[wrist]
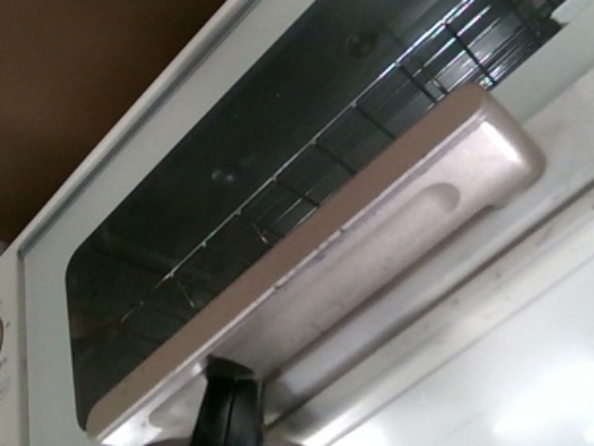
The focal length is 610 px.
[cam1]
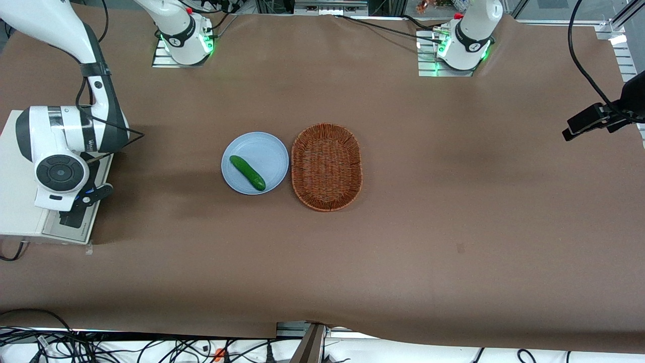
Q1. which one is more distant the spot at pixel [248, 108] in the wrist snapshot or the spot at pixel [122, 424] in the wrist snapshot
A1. Between the spot at pixel [248, 108] in the wrist snapshot and the spot at pixel [122, 424] in the wrist snapshot, the more distant from the lens is the spot at pixel [248, 108] in the wrist snapshot.

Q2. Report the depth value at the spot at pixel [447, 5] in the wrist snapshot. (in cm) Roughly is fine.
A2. The depth at the spot at pixel [447, 5] in the wrist snapshot is 19 cm.

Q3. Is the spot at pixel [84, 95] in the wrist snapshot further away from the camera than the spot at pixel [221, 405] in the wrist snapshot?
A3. yep

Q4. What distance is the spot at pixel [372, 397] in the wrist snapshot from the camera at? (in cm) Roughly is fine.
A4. The estimated depth of the spot at pixel [372, 397] in the wrist snapshot from the camera is 15 cm.

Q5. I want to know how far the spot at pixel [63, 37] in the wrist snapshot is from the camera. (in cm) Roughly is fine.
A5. Along the camera's viewing axis, the spot at pixel [63, 37] in the wrist snapshot is 27 cm out.

